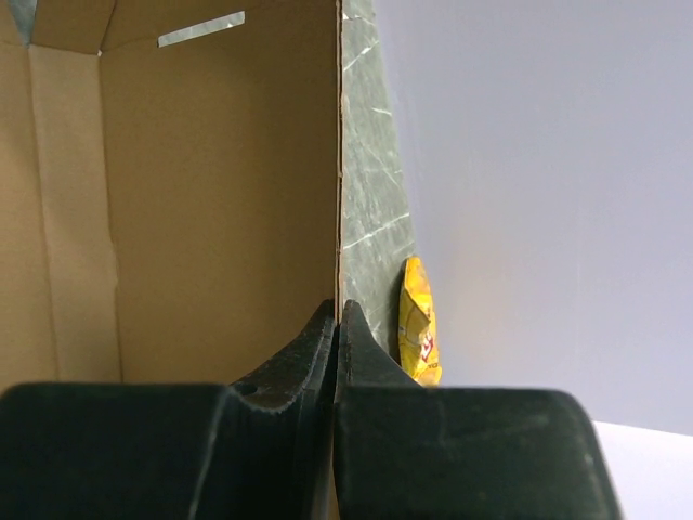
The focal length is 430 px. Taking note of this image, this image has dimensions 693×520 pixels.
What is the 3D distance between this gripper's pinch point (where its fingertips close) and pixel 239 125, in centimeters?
8.0

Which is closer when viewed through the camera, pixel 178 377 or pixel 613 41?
pixel 178 377

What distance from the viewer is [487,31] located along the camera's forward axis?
0.498 m

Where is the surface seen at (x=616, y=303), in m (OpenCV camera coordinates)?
(0.364, 0.064, 0.588)

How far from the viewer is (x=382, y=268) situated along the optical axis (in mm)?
553

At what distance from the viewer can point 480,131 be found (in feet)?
1.831

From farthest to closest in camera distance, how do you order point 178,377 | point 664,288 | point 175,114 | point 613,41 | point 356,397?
1. point 664,288
2. point 613,41
3. point 178,377
4. point 175,114
5. point 356,397

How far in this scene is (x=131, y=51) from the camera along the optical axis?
184 mm

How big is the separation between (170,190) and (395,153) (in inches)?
17.48

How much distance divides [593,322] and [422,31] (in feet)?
1.529

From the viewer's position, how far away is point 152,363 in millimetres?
209

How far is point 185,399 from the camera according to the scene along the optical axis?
0.110 feet

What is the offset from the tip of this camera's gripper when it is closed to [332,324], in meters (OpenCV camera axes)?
(-0.001, 0.000, -0.030)

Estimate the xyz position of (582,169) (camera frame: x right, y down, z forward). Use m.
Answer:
(0.282, -0.110, 0.526)

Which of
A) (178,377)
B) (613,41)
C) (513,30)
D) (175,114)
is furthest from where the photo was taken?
(513,30)

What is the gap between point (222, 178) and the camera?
0.558ft

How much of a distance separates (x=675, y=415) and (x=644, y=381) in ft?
0.231

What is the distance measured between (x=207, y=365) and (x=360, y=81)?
397 millimetres

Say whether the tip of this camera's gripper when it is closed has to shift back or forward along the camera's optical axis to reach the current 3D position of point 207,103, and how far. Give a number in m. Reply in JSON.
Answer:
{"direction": "forward", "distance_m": 0.019}

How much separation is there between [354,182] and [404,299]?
170 mm

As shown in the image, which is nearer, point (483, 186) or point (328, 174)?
point (328, 174)

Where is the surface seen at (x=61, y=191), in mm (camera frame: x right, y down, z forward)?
(-132, -30, 190)

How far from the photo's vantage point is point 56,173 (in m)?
0.188

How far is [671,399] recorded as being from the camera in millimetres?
619

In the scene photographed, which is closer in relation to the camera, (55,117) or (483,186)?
(55,117)

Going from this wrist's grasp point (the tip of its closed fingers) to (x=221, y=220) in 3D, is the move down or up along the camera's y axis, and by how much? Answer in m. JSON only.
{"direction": "up", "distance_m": 0.034}
